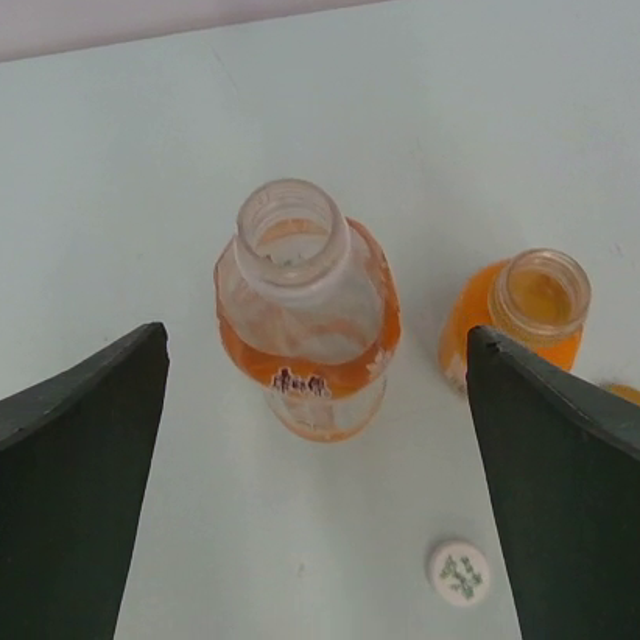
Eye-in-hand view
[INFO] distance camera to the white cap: 30.6 centimeters
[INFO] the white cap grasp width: 3.0 centimeters
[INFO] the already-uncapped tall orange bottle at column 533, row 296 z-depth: 25.7 centimeters
